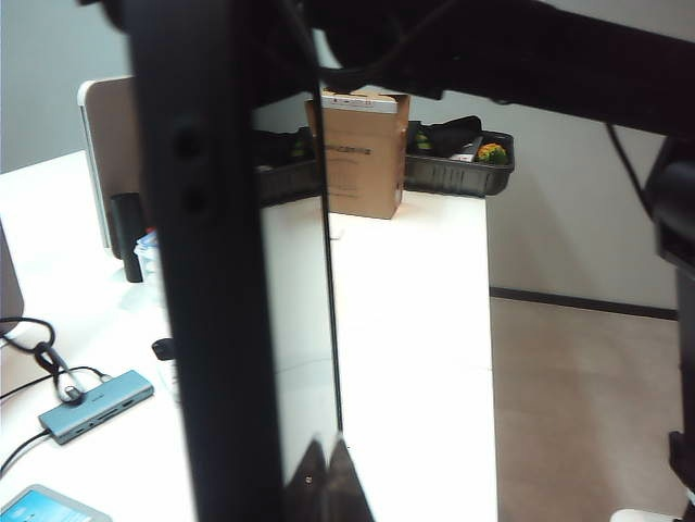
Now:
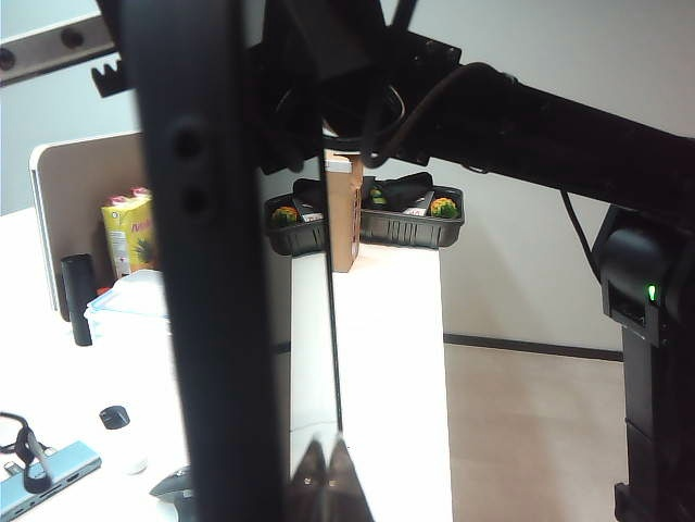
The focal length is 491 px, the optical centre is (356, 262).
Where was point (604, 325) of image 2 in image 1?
[658, 281]
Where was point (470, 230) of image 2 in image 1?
[520, 177]
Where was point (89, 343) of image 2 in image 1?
[140, 279]
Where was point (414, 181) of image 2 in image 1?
[461, 125]
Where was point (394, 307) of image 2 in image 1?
[438, 254]
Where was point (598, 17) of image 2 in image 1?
out of view
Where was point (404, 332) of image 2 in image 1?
[448, 279]
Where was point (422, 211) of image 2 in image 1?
[470, 157]
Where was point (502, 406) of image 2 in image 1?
[544, 359]
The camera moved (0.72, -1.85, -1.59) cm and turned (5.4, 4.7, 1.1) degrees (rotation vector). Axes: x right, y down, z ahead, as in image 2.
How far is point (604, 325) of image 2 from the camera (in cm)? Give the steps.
Match in image 1: (658, 281)
Lens distortion: small
Corrected for the turn = (658, 281) rotated by (-5.4, -4.7, -1.1) degrees = (608, 321)
Parallax in x = 608 − 604 = 4 px, too small to triangulate
Depth ≈ 235.9 cm
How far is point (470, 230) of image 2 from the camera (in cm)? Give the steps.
Match in image 1: (520, 177)
Lens distortion: small
Corrected for the turn = (520, 177) rotated by (-5.4, -4.7, -1.1) degrees = (474, 223)
Parallax in y = 223 − 230 = -7 px, too small to triangulate
Depth ≈ 228.0 cm
